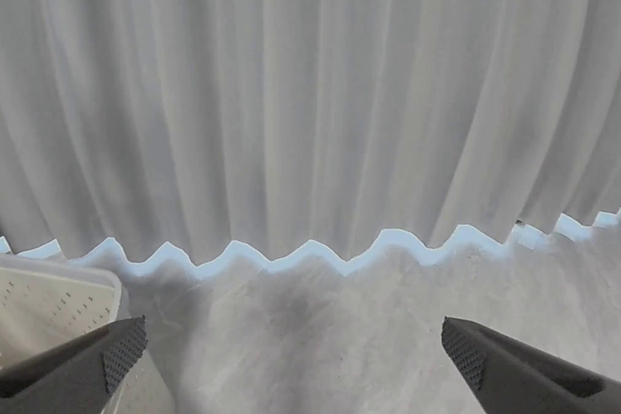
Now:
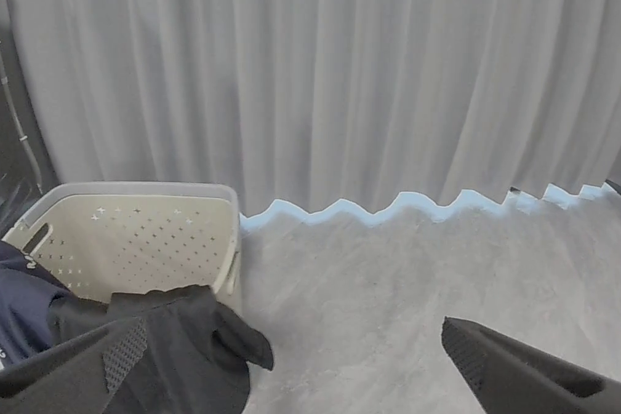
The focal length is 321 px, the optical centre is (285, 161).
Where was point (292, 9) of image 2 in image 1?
[232, 13]
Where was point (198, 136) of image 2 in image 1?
[130, 173]
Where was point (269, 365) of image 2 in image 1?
out of view
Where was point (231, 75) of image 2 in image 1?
[159, 100]
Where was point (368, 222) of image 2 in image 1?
[342, 270]
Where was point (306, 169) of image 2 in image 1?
[263, 210]
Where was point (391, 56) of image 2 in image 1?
[365, 71]
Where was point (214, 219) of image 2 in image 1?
[108, 305]
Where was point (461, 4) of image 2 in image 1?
[459, 0]
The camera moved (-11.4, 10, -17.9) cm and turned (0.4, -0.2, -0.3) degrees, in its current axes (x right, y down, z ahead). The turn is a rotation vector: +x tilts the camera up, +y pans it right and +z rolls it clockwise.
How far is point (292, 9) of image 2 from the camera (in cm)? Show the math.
In image 1: (232, 13)
Lens distortion: too large to triangulate
Depth ≈ 75.7 cm
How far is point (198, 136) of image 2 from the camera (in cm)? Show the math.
In image 1: (130, 173)
Lens distortion: too large to triangulate
Depth ≈ 87.5 cm
